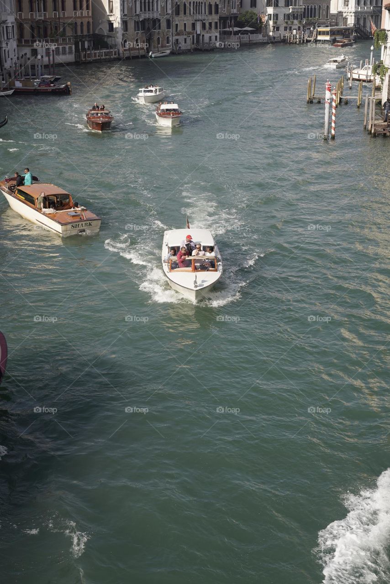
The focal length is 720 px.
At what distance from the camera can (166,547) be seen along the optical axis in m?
15.8

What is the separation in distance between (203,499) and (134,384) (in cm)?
538

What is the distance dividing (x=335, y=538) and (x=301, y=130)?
4533cm

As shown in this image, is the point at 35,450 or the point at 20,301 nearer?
the point at 35,450

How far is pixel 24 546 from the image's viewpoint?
15.7 metres

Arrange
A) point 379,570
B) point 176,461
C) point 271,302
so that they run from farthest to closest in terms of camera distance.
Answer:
1. point 271,302
2. point 176,461
3. point 379,570

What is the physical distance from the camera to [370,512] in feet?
54.9

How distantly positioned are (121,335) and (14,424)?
5.72m

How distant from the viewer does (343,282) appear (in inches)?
1133

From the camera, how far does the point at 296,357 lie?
915 inches

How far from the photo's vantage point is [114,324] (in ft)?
82.4

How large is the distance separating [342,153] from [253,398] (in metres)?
31.7

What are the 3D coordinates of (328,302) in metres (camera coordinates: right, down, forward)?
(5.00, 0.40, 26.98)

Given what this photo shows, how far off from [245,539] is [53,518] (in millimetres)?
4395

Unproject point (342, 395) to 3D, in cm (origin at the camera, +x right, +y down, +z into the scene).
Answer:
(438, 307, 2131)

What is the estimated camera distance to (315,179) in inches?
1697

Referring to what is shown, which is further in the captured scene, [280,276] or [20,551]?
[280,276]

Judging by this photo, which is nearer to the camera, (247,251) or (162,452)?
(162,452)

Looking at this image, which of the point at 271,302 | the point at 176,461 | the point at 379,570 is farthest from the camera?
the point at 271,302

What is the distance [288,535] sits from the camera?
16.2 m

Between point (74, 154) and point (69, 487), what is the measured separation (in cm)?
3503

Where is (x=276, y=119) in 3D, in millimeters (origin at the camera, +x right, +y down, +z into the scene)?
(7037, -14839, 61656)

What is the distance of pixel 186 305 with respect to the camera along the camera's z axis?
1027 inches
